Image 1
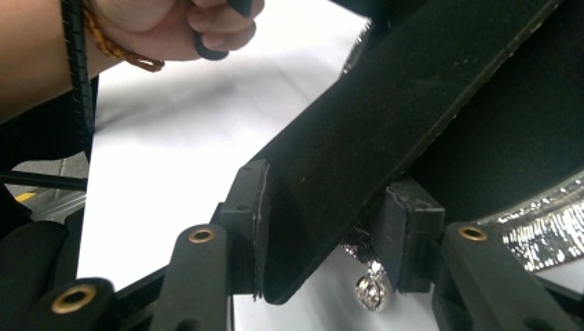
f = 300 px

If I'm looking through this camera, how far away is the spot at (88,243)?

approximately 6.5 in

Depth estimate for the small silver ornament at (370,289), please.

approximately 3.7 in

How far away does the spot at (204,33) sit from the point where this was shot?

approximately 8.0 in

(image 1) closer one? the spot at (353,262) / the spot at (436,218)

the spot at (436,218)

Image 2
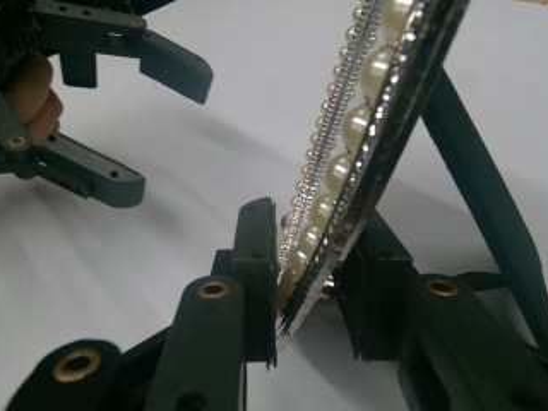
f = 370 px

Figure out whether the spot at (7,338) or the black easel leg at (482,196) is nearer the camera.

the black easel leg at (482,196)

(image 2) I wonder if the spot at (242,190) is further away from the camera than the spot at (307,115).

no

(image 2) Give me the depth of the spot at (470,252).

approximately 6.9 in

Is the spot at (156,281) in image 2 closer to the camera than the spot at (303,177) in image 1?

no

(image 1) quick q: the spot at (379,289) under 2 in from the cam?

no

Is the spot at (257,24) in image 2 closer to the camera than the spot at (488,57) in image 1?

no

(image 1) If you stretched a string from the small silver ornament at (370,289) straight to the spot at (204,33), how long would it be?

approximately 7.4 in

